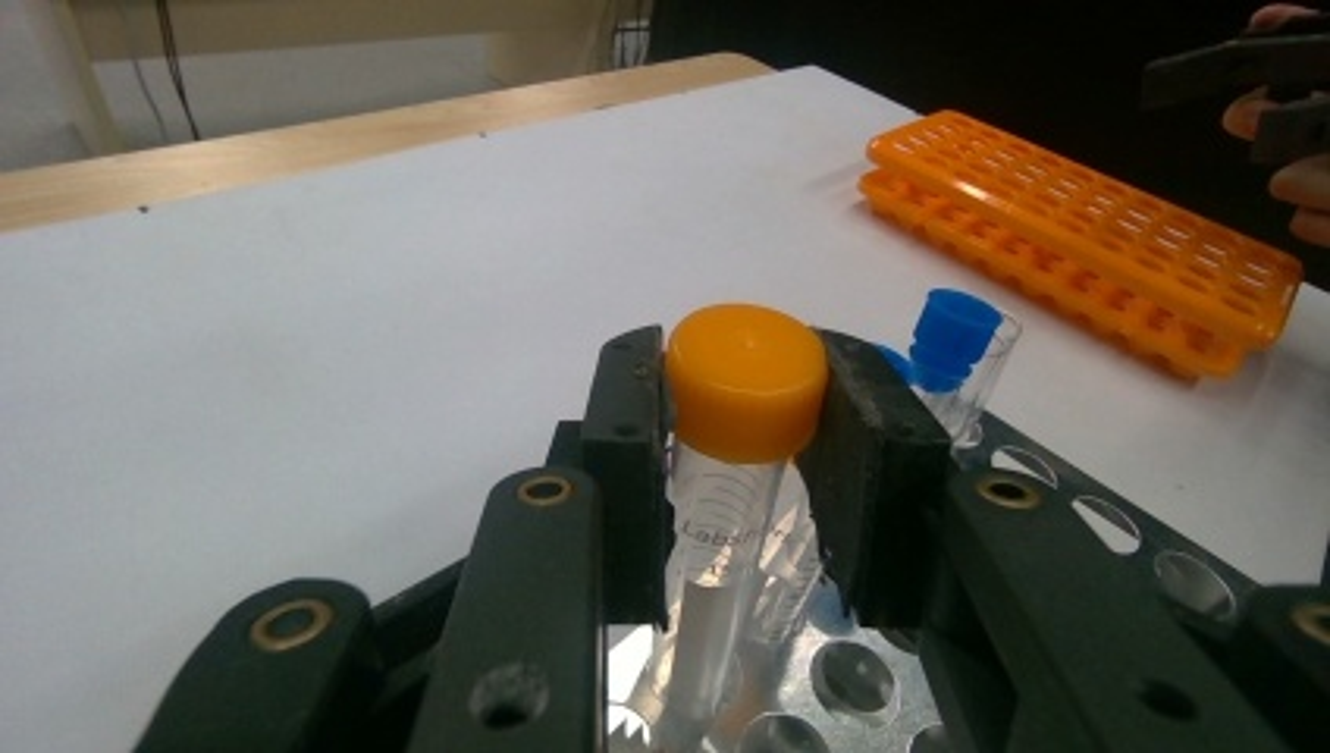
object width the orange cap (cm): 2
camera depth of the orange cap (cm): 10
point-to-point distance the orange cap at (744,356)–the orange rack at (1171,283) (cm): 37
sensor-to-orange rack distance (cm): 36
